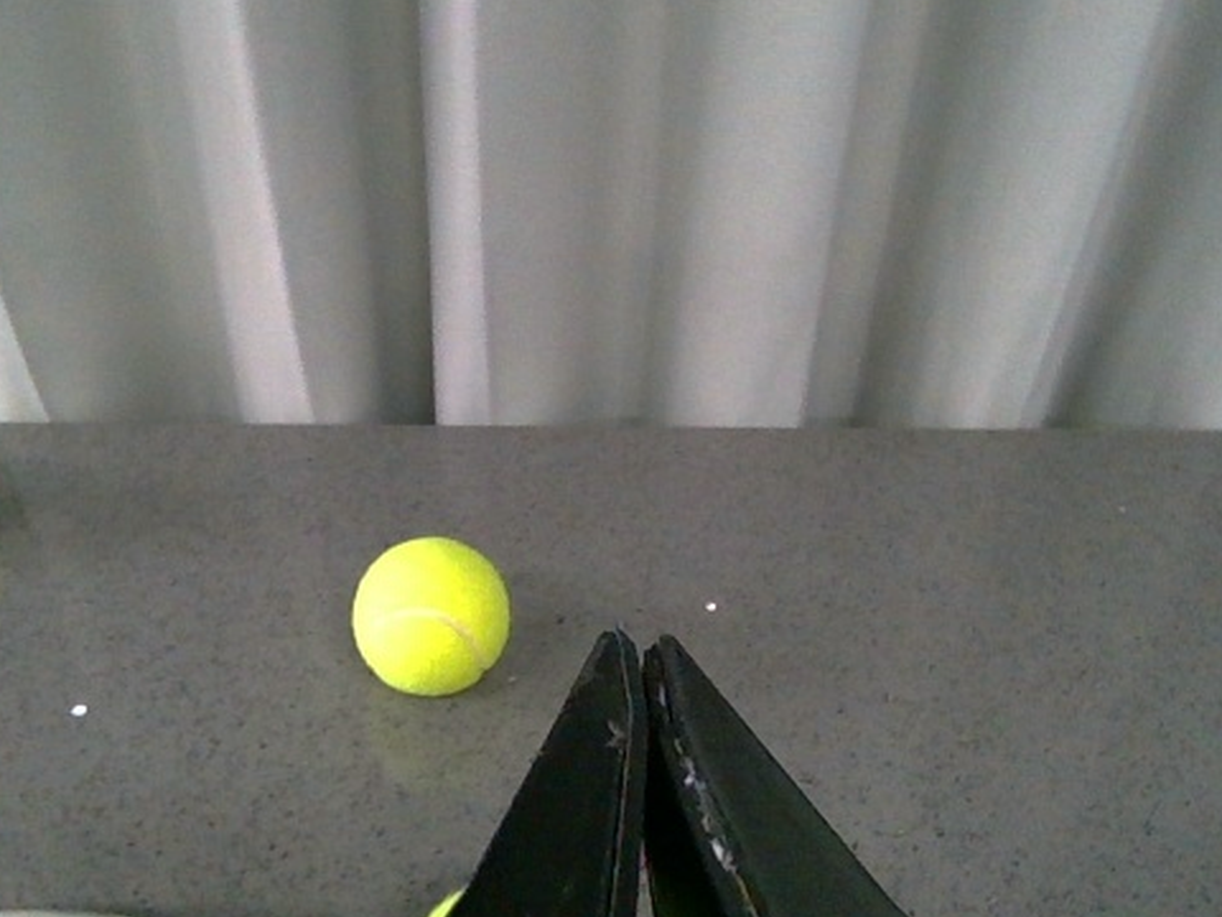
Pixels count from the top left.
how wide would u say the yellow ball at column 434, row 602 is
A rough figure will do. About 7 cm.
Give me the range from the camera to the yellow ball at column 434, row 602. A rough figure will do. About 42 cm.
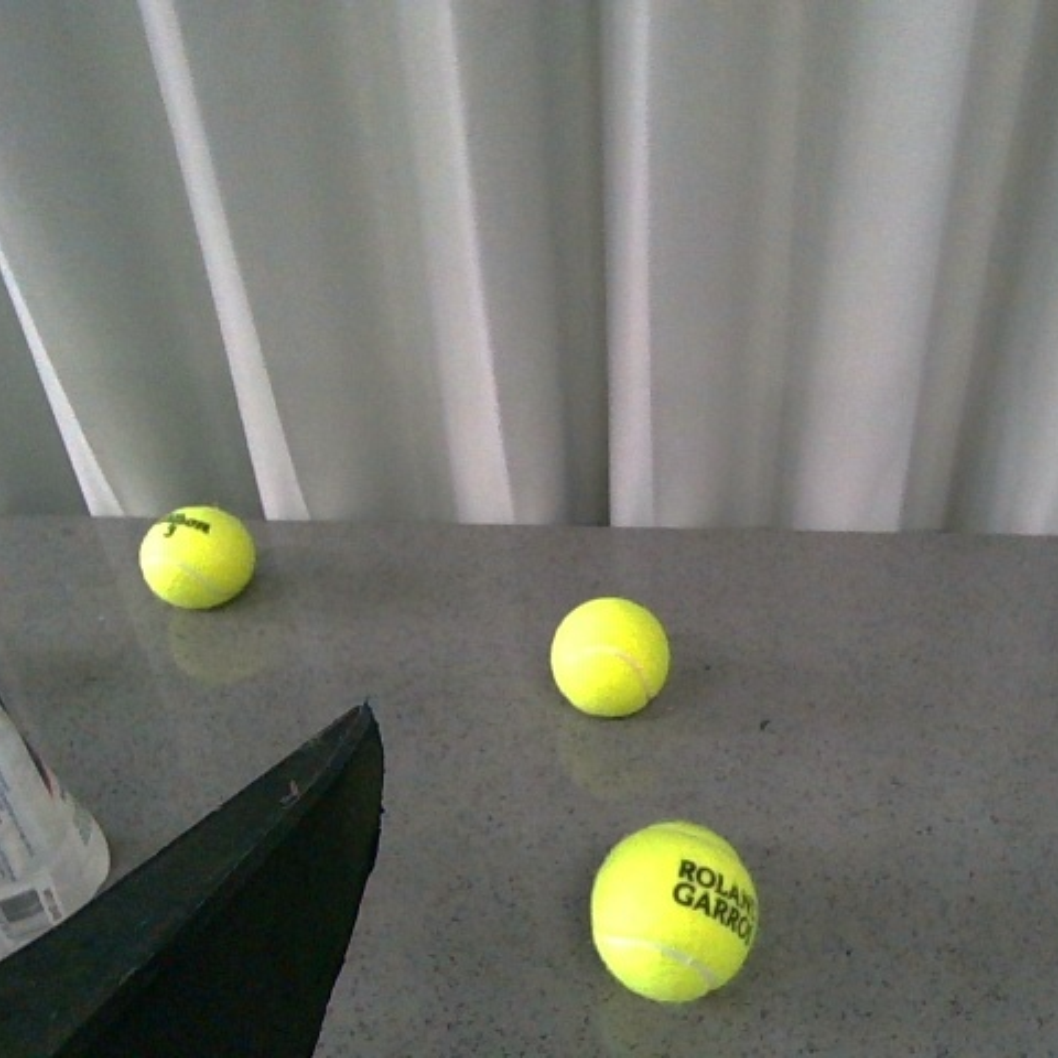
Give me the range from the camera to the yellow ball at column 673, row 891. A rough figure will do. About 33 cm.
